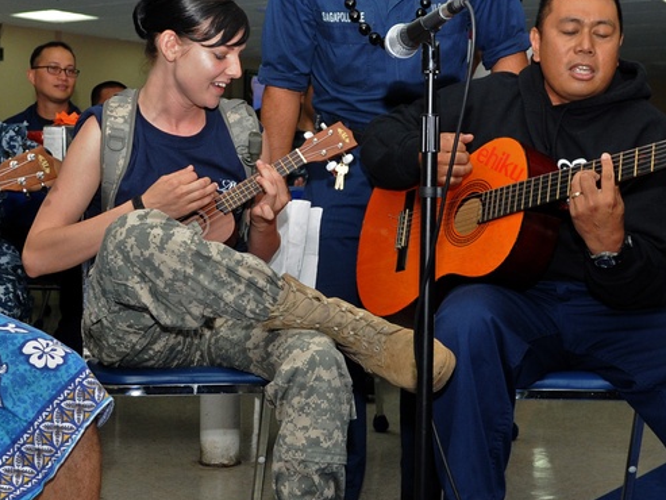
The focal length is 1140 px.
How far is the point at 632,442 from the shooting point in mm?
2656

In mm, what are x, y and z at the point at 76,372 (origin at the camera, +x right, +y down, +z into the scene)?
(-428, 204, 1883)

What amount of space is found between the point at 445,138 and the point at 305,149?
1.06 ft

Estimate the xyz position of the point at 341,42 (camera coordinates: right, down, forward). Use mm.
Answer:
(18, -486, 2683)

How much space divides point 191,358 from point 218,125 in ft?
1.86

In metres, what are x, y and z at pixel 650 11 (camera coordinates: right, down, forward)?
(3.26, -2.45, 11.90)

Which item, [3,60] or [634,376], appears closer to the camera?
[634,376]

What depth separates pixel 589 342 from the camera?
7.51 ft

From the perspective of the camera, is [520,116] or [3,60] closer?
[520,116]

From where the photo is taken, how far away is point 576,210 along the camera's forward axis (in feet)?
6.98

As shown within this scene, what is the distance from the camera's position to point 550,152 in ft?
7.91

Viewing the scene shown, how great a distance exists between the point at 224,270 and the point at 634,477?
4.09 feet

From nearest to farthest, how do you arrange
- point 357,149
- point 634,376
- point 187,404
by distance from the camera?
point 634,376, point 357,149, point 187,404

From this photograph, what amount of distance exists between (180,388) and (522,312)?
0.69 m

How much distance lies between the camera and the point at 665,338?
2194 mm

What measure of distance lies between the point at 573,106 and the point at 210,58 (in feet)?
2.51

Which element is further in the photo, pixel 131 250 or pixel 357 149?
pixel 357 149

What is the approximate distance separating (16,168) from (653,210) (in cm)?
131

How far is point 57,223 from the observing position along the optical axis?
2335 millimetres

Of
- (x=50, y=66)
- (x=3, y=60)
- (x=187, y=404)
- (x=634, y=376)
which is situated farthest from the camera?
(x=3, y=60)

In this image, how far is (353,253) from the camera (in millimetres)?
2755

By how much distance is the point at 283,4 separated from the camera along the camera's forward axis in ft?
8.92

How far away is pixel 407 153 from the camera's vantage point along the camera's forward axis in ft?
8.02
